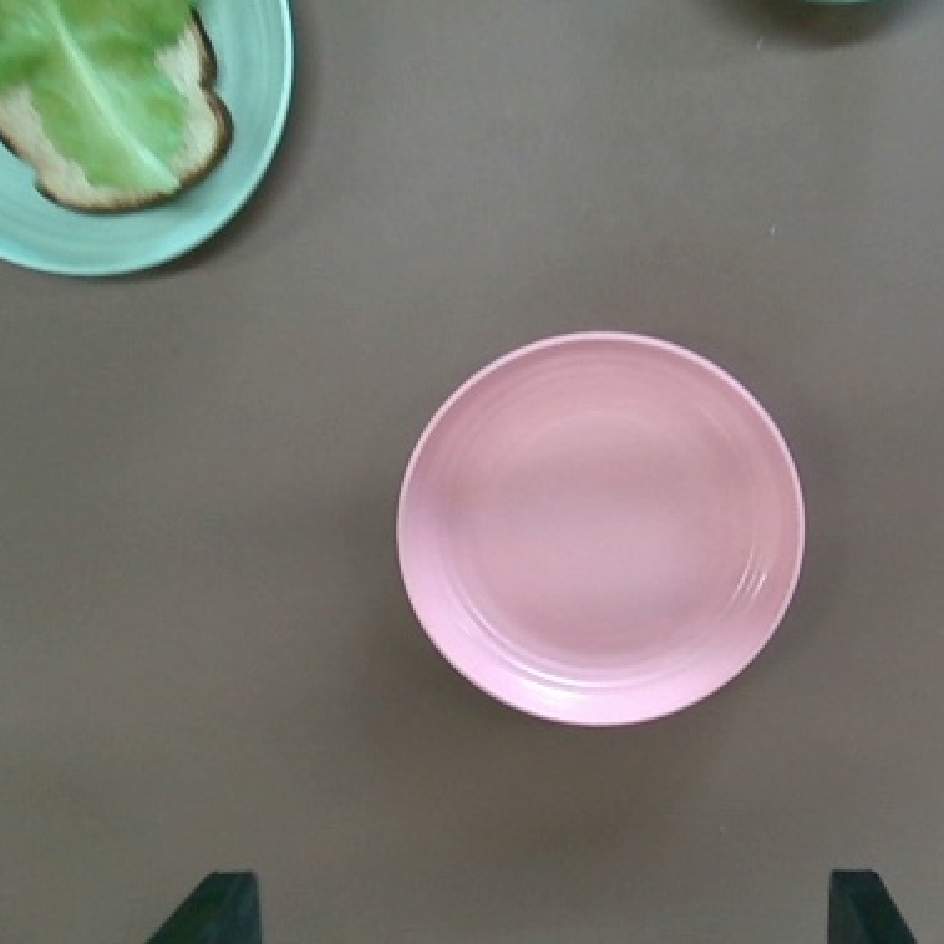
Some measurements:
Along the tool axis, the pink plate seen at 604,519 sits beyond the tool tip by 33.2 cm.
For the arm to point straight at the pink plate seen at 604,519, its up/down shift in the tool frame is 3.8 cm up.
